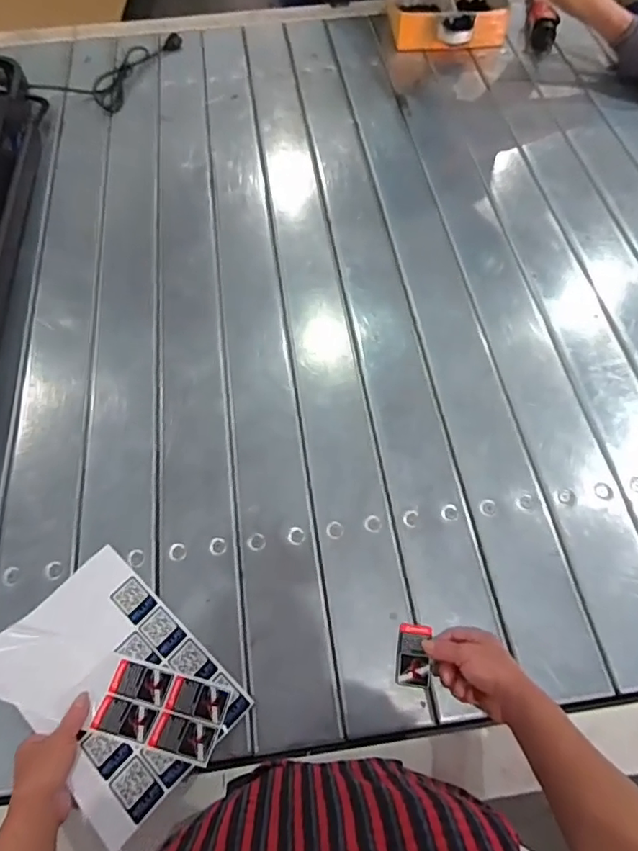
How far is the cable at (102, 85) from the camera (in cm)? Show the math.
Edge pixels: (30, 90), (180, 35)
Real size ≈ 36.4 cm
Size in pixels = √((180 − 30)² + (90 − 35)²) = 160 px
Focal length ≈ 540 px
Depth = focal length × real size / size in pixels = 540 × 36.4 / 160 = 122.8 cm
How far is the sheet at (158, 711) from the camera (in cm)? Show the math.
Edge pixels: (105, 692), (220, 730)
Real size ≈ 13.0 cm
Size in pixels = √((220 − 105)² + (730 − 692)²) = 121 px
Depth = focal length × real size / size in pixels = 540 × 13.0 / 121 = 58.0 cm
